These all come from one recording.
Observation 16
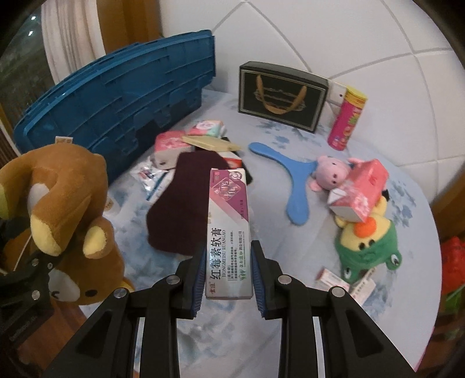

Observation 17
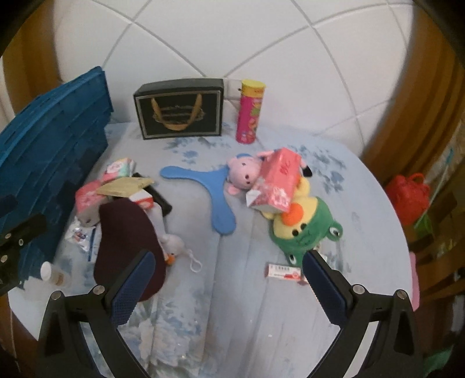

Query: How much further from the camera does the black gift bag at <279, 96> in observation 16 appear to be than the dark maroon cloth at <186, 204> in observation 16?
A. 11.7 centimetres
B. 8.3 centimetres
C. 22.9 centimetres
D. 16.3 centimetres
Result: D.
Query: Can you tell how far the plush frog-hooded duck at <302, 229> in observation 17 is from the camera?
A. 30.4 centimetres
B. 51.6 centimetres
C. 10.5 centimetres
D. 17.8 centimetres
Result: A.
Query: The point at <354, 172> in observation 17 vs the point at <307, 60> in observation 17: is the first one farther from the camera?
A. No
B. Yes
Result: B.
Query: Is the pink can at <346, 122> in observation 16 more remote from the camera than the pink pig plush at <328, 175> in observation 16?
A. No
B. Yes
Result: B.
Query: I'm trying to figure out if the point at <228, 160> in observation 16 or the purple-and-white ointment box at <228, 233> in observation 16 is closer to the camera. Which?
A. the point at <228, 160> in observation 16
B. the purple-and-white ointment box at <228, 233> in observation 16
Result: B.
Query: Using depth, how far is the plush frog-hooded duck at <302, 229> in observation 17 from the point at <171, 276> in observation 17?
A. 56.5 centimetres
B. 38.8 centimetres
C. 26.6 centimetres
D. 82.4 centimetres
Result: C.
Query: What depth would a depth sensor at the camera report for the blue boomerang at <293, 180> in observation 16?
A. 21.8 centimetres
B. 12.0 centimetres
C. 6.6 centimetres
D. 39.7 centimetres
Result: D.
